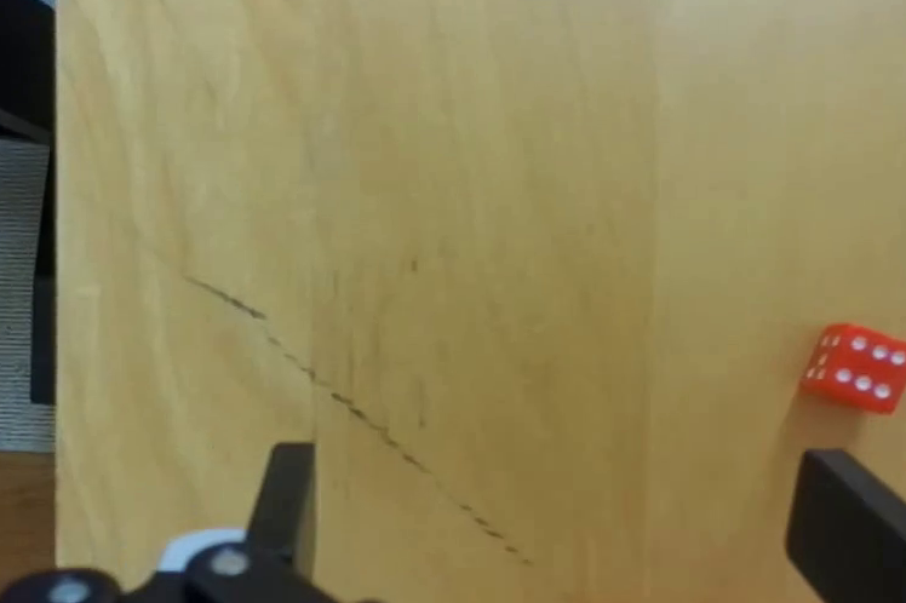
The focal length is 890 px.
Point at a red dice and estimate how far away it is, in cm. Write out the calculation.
Pixel: (860, 368)
Edge pixels: (847, 405), (873, 330)
Apparent span = sqrt((873 - 847)^2 + (405 - 330)^2) = 79 px
Actual span: about 1.6 cm
Distance = focal length * actual span / apparent span = 890 * 1.6 / 79 = 18.0 cm
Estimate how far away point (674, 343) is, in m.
0.200
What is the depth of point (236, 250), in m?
0.215
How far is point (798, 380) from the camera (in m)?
0.196
